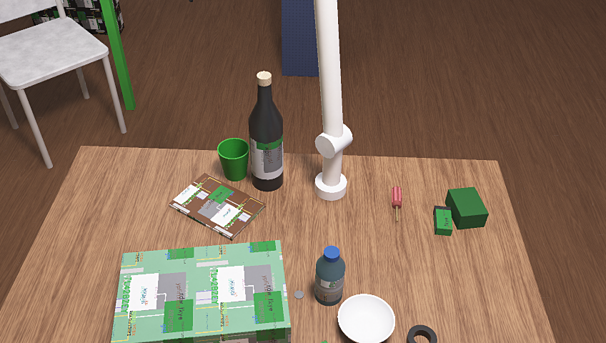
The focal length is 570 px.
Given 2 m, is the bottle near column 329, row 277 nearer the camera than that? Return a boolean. true
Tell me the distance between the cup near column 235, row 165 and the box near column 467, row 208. The cup near column 235, row 165 and the box near column 467, row 208 are 0.53 m apart.
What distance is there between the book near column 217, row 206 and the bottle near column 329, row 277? The distance separating the book near column 217, row 206 and the bottle near column 329, row 277 is roughly 0.36 m.
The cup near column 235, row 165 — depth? The camera is separated from the cup near column 235, row 165 by 1.32 m.
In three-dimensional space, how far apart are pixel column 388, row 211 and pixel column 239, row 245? The Euclidean distance from pixel column 388, row 211 to pixel column 239, row 245 measures 0.36 m.
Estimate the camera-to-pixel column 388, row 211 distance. The z-distance from the camera to pixel column 388, row 211 is 1.30 m.
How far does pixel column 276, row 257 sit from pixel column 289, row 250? Going straight from pixel column 289, row 250 to pixel column 276, row 257 covers 0.09 m.
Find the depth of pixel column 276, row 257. From the viewpoint of this photo, pixel column 276, row 257 is 1.13 m away.
